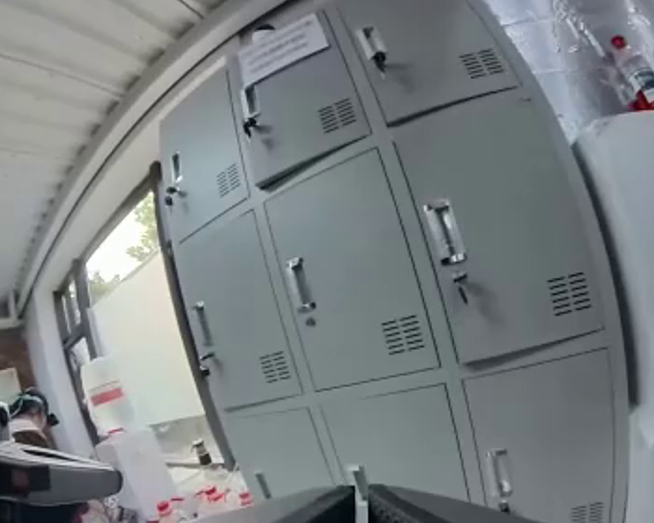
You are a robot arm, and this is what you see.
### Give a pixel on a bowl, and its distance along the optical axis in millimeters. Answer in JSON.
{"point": null, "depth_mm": null}

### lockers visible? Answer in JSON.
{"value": true}

